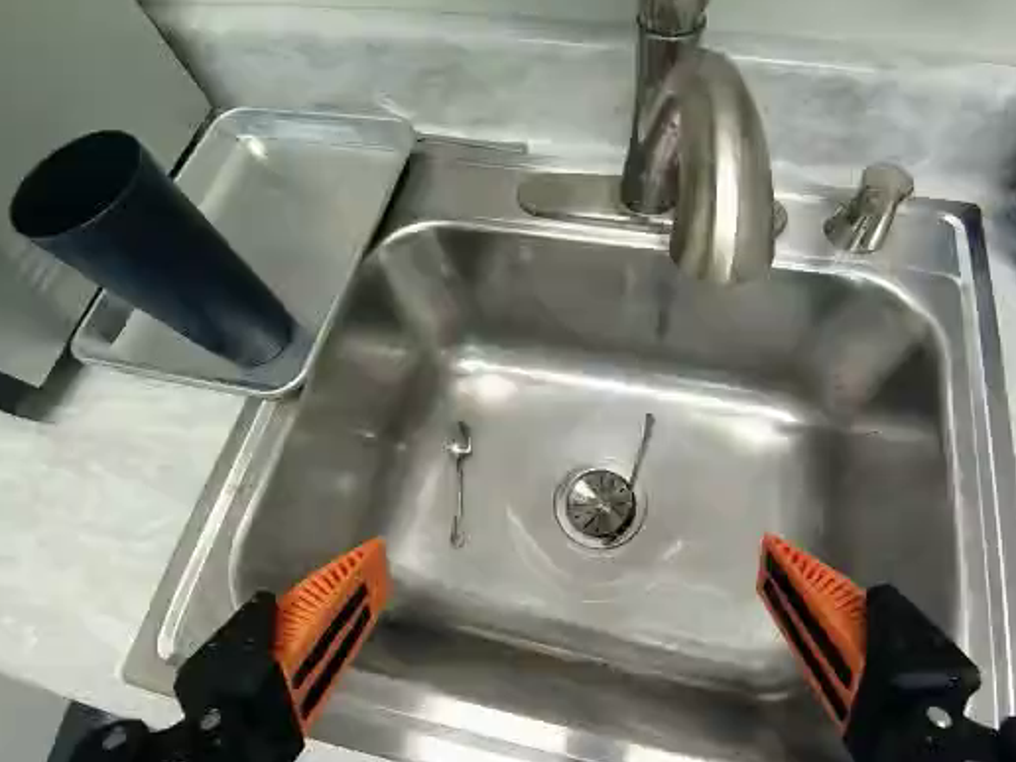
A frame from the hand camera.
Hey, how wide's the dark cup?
7.6 cm
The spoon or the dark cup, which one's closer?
the dark cup
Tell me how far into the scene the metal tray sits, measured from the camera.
50.4 cm
